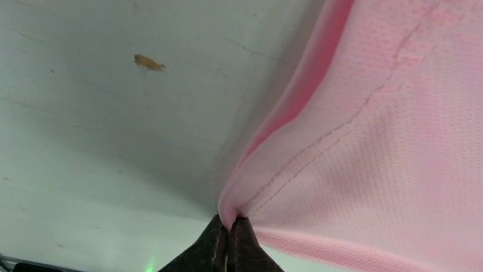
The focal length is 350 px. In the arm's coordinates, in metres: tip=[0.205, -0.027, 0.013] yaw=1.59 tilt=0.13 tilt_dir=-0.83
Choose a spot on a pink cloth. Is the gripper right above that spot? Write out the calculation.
Pink cloth: at (389, 167)
Going straight down, the gripper lands at: (232, 221)
Error right in the picture ≈ 0.050 m
Error up in the picture ≈ 0.047 m
Picture right, in the arm's axes = (cos(yaw), sin(yaw)) = (cos(1.59), sin(1.59)) = (-0.019, 1.000)
Picture up, in the arm's axes = (-sin(yaw), cos(yaw)) = (-1.000, -0.019)
Move = error right × picture right + error up × picture up = 0.050 × (-0.019, 1.000) + 0.047 × (-1.000, -0.019) = (-0.048, 0.049) m
Goal = tip + move = (0.205, -0.027) + (-0.048, 0.049) = (0.157, 0.022) m
Length of the move = √((-0.048)² + 0.049²) = 0.069 m
Lined up (within 0.02 m)? 0.069 ≥ 0.02, so no
